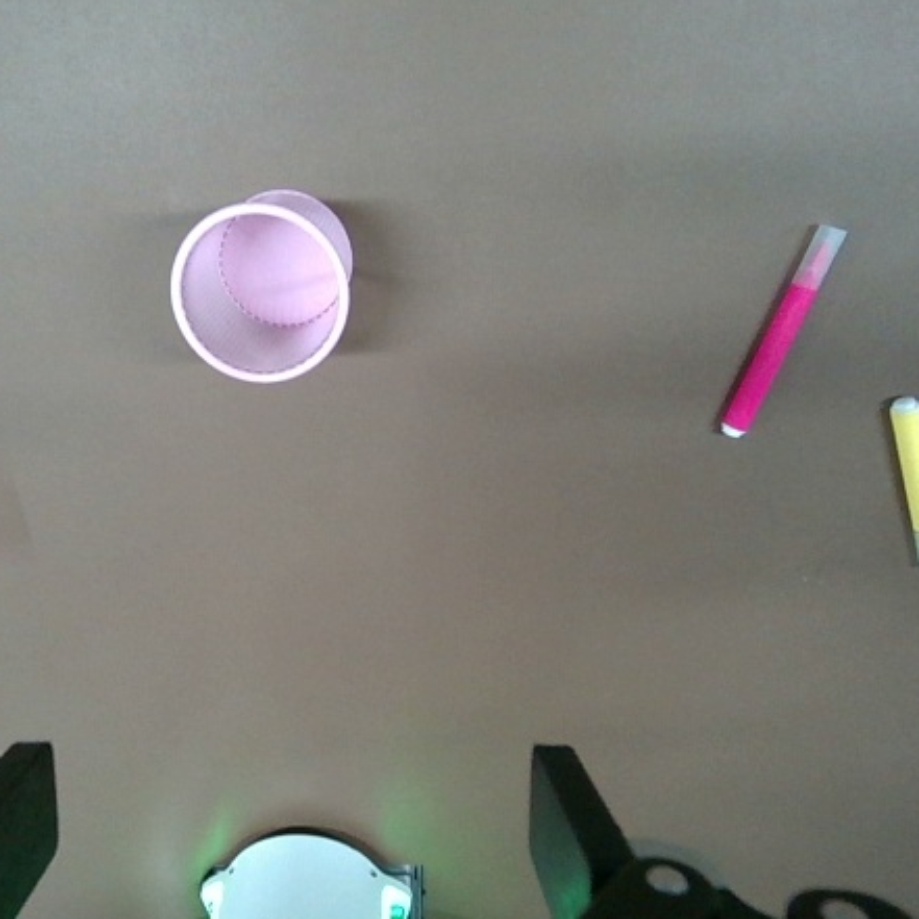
is there a pink cup here
(Y/N)
=> Y
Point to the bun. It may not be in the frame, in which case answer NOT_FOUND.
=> NOT_FOUND
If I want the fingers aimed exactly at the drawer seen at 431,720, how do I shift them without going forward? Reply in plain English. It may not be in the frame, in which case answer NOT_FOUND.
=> NOT_FOUND
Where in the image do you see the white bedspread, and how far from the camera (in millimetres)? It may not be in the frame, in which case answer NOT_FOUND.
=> NOT_FOUND
